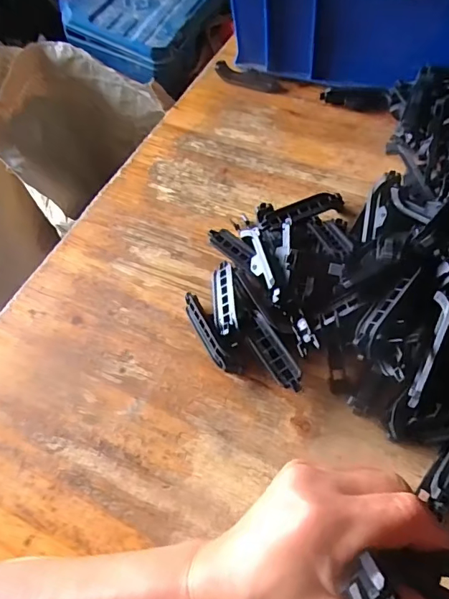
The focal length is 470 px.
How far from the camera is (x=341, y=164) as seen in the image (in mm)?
441

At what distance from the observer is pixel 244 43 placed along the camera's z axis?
500mm

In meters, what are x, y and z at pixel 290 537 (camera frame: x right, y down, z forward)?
(0.026, 0.094, 0.186)

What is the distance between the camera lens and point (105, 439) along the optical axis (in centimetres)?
32.3

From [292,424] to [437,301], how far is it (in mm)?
124

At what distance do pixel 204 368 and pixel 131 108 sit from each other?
2.001 ft

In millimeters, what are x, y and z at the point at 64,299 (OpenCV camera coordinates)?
(-133, 0, 388)

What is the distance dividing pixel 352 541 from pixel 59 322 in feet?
0.917

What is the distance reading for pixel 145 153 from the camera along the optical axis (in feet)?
1.534

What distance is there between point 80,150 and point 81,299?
682mm

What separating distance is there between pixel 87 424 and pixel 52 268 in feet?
0.481

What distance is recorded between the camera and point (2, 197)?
0.813 meters

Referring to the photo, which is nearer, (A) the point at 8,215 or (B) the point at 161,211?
(B) the point at 161,211

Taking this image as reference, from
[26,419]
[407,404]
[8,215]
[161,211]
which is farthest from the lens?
[8,215]

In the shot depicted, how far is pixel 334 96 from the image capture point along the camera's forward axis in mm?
477

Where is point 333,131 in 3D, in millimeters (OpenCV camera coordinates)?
(108, -167, 466)

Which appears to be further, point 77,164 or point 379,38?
point 77,164

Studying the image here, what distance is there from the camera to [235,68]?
51.6 cm

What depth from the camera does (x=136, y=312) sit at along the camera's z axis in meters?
0.374

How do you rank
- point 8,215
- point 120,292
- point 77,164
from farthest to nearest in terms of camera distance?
point 77,164
point 8,215
point 120,292

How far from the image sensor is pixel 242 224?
40.7 centimetres

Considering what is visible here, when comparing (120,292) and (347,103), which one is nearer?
(120,292)

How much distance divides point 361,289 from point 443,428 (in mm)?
105
